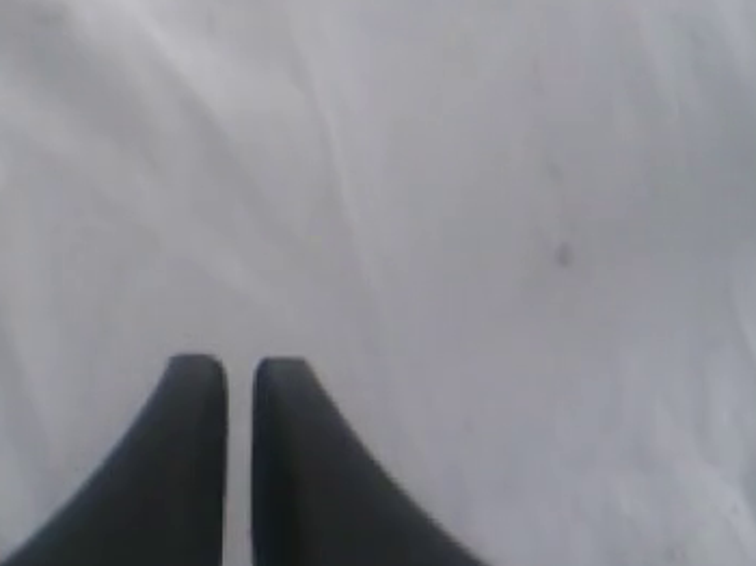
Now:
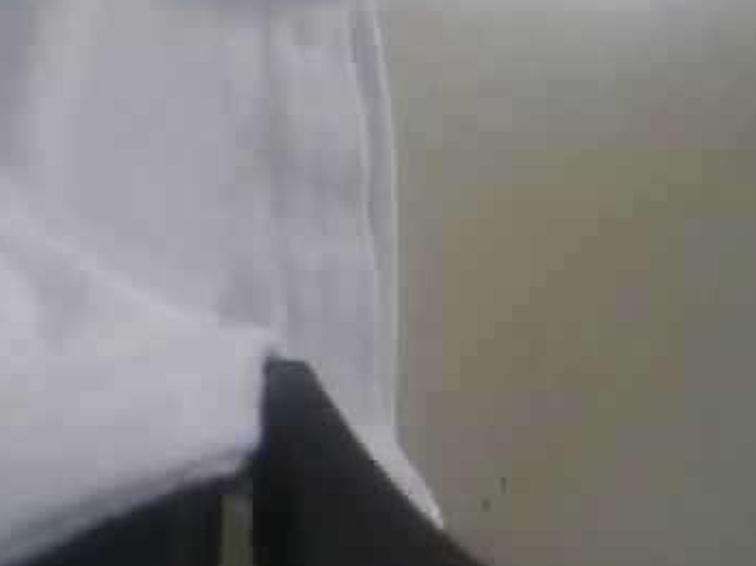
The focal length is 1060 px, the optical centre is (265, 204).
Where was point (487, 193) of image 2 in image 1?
out of view
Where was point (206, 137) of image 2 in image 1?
out of view
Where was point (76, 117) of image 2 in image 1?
out of view
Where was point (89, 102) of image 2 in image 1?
out of view
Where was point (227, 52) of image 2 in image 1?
out of view
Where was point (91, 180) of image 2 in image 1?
out of view
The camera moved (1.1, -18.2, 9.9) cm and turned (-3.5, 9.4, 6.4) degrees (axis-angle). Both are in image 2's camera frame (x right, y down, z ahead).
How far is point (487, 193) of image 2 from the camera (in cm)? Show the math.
Same point in image 1: out of view, so can't triangulate
Depth by eye: about 19.8 cm
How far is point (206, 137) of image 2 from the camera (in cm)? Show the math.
Same point in image 1: out of view, so can't triangulate
Depth by eye: about 15.9 cm
